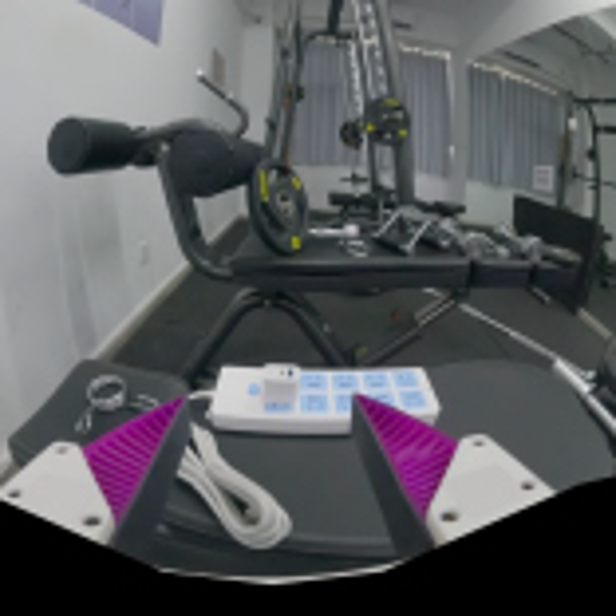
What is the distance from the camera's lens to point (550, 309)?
210.0 centimetres

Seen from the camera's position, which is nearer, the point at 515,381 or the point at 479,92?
the point at 515,381

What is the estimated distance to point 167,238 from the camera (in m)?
1.931

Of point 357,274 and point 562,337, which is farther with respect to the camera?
point 562,337

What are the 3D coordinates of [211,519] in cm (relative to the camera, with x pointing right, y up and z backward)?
(-9.0, -21.7, -29.0)

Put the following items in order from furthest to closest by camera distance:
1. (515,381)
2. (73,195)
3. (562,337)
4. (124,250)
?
(562,337), (124,250), (73,195), (515,381)

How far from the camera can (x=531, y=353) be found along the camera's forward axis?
158.5 centimetres

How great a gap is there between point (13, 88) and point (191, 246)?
0.750 meters

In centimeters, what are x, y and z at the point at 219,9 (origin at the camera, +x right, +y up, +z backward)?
(-67.9, 247.6, -200.0)

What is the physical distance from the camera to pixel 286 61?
5.700 feet

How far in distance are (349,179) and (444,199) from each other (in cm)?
185.9

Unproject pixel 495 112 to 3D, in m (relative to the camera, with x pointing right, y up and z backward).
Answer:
(2.828, 2.694, -3.848)

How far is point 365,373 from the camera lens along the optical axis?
0.493 m

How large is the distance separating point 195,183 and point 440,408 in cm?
57.8

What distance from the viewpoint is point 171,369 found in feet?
4.461

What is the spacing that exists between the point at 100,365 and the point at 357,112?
14.081 ft

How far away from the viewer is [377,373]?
0.494 metres

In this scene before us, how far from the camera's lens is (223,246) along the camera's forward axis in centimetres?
302.4

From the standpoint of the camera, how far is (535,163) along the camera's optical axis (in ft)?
13.578

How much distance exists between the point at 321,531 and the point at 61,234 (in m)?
1.151

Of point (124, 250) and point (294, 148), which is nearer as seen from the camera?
point (124, 250)

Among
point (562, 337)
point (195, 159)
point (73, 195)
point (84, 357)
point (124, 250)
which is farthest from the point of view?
point (562, 337)

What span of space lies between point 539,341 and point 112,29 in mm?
2667
